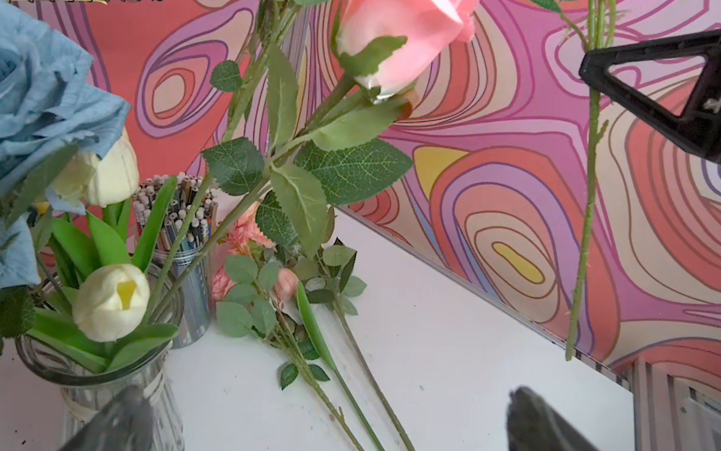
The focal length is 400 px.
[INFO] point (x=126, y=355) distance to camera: 24.0cm.
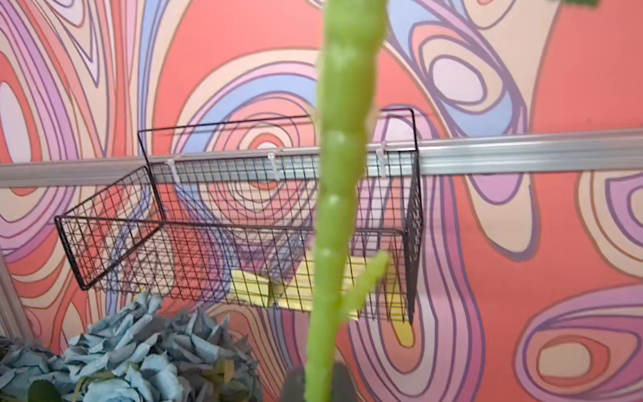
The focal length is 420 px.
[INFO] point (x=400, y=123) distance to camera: 49.4cm.
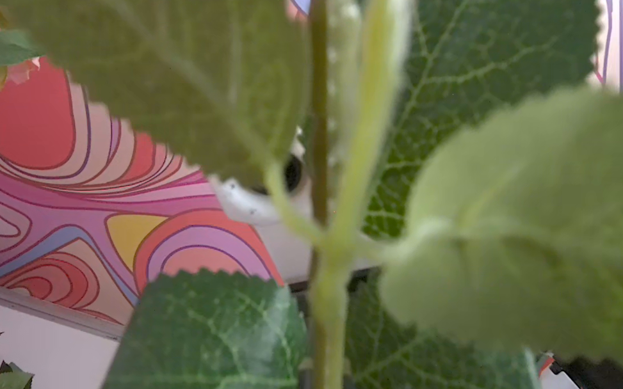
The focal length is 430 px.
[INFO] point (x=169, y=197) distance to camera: 66.6cm.
